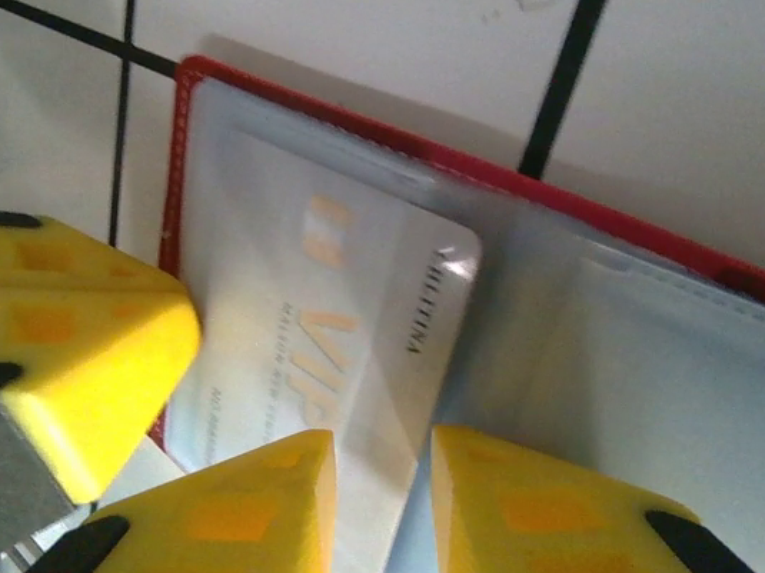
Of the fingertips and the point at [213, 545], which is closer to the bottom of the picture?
The point at [213, 545].

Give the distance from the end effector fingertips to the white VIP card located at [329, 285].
30 millimetres.

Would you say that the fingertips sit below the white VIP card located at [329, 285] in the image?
Yes.

